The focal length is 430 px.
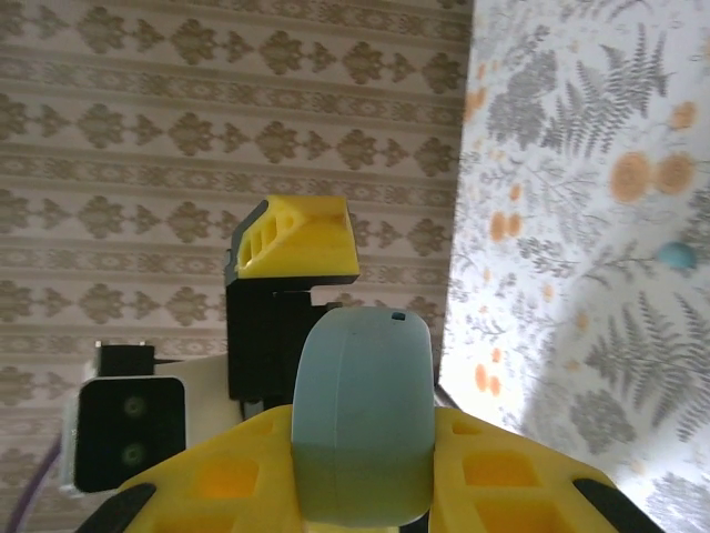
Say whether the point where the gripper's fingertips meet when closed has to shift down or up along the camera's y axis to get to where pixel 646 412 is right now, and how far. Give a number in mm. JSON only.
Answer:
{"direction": "down", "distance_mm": 73}

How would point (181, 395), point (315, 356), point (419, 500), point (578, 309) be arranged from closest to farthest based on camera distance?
point (419, 500)
point (315, 356)
point (181, 395)
point (578, 309)

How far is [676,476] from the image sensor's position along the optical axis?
292 millimetres

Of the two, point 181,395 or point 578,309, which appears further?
point 578,309

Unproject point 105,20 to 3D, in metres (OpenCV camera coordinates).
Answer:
(-0.385, -0.375, 0.654)

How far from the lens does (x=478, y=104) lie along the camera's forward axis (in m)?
0.630

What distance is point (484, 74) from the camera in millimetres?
614

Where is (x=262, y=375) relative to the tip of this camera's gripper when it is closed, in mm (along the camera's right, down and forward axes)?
(-46, 16, 109)

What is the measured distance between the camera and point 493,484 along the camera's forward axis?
66mm

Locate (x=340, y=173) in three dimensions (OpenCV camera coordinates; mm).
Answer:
(-31, -158, 743)

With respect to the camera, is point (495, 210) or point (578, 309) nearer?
point (578, 309)

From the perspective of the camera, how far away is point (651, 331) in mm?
317

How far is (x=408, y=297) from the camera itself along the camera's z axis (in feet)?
2.596

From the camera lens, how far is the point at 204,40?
68.0 cm

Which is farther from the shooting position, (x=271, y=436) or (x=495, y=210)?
(x=495, y=210)

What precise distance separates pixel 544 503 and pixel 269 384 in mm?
160

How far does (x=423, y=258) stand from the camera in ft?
2.579

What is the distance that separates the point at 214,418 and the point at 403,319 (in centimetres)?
13.9

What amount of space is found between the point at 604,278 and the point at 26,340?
2.705 feet

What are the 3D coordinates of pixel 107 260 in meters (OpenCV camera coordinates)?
(-0.409, -0.009, 0.699)

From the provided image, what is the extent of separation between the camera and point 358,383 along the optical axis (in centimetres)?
7.9

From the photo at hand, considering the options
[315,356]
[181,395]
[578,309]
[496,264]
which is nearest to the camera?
[315,356]

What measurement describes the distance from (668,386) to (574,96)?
275 mm

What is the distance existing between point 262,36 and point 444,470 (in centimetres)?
76.4

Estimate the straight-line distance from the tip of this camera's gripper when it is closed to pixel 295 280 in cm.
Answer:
11.1

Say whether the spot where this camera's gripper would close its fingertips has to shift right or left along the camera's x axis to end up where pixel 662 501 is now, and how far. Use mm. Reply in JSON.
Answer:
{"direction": "right", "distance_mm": 213}

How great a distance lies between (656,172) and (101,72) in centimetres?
74.3
